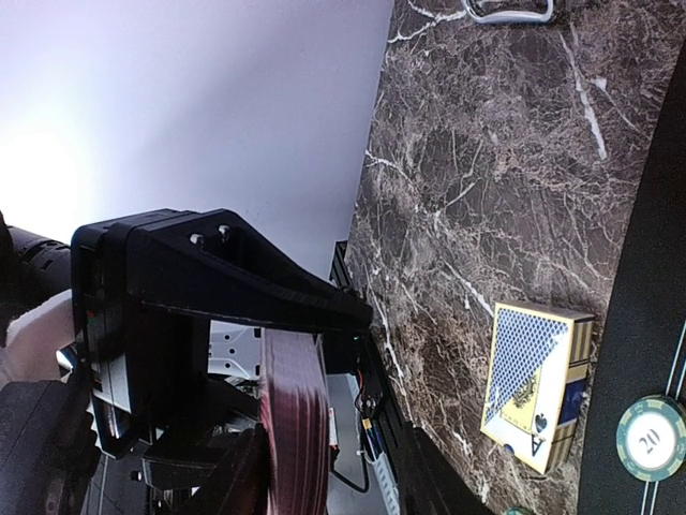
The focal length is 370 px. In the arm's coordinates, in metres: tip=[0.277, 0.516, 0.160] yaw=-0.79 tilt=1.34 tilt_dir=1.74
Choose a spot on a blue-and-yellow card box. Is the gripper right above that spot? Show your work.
Blue-and-yellow card box: pixel (541, 342)
Going straight down, the gripper lands at: (334, 444)
Error right in the image ≈ -0.044 m (as if seen from straight overhead; perspective puts the point's pixel right of the landing spot)
Error up in the image ≈ 0.018 m
Image right, in the arm's axes = (cos(yaw), sin(yaw)) = (cos(-0.79), sin(-0.79)) = (0.704, -0.710)
Image up, in the arm's axes = (-sin(yaw), cos(yaw)) = (0.710, 0.704)
Move = error right · image right + error up · image up = -0.044 · (0.704, -0.710) + 0.018 · (0.710, 0.704) = (-0.018, 0.044) m
Target = tip + move = (0.277, 0.516) + (-0.018, 0.044) = (0.259, 0.560) m
Length of the move = √((-0.018)² + 0.044²) = 0.048 m
Lined up (within 0.02 m)? 0.048 ≥ 0.02, so no
